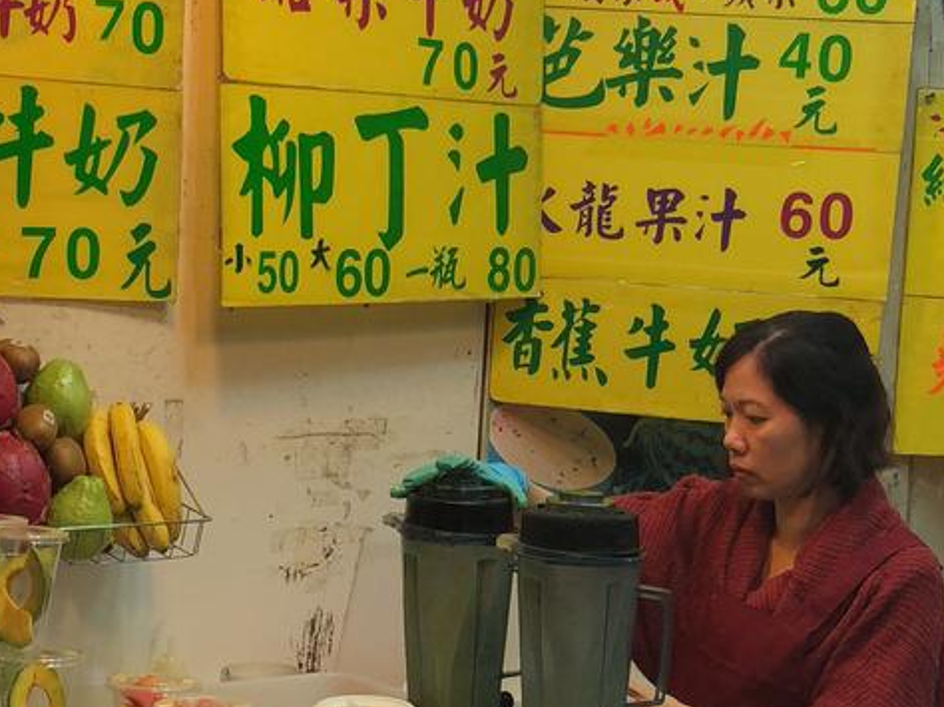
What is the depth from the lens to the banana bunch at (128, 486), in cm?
307.2
